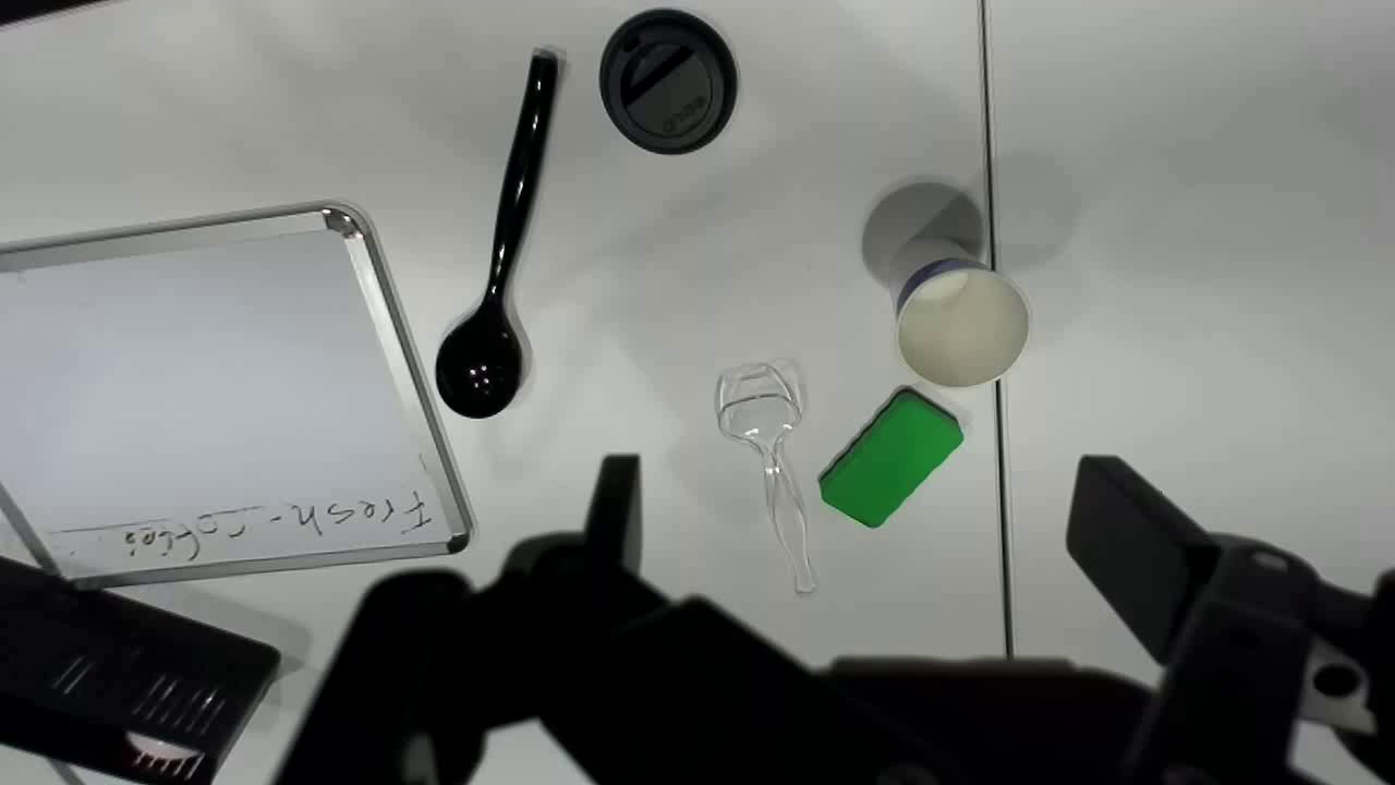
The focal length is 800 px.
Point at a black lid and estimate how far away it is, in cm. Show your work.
Pixel: (667, 81)
Endpoints: (599, 82), (736, 82)
Span in the image = 736 - 599 = 137 px
Real span ≈ 8.1 cm
Depth = focal length · real span / span in the image = 800 · 8.1 / 137 = 47.3 cm
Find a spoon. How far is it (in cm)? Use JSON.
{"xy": [513, 212], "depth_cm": 51.4}
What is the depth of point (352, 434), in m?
0.598
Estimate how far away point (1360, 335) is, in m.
0.553
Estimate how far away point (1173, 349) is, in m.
0.561
